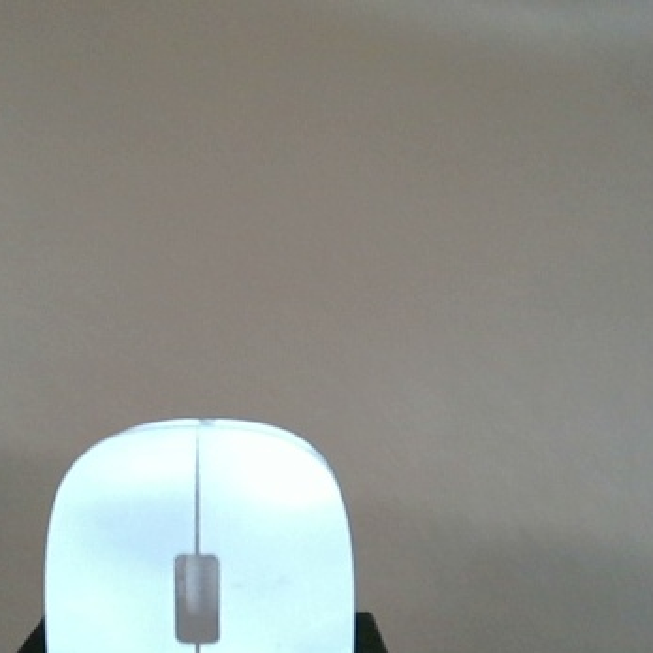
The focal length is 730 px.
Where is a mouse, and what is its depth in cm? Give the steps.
Pixel: (200, 559)
Edges: (45, 632), (352, 629)
Size in the image = sqrt((352 - 45)**2 + (632 - 629)**2) = 307 px
Physical size ~ 5.6 cm
Distance = focal length * physical size / size in the image = 730 * 5.6 / 307 = 13.3 cm
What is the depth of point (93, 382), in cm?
32.6
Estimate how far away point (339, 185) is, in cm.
34.1
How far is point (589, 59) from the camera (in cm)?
35.5
